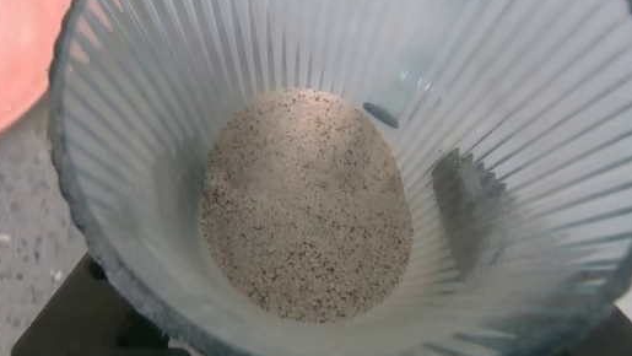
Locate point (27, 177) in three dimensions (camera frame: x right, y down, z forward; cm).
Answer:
(-15.3, 0.0, 19.8)

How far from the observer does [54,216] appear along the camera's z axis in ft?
0.67

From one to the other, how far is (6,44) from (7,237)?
0.311 feet

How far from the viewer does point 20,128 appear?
19.9 cm

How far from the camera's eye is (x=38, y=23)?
169mm

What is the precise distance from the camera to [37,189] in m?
0.20

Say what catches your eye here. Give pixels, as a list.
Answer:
- cup (139, 113)

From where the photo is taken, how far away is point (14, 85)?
0.17 metres

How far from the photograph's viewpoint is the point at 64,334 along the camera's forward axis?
2.62 inches

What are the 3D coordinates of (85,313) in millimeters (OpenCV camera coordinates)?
(-43, 25, 71)

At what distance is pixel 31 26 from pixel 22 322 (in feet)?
0.47

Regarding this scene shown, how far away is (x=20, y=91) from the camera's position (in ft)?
0.54

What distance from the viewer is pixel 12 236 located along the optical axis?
0.19 m
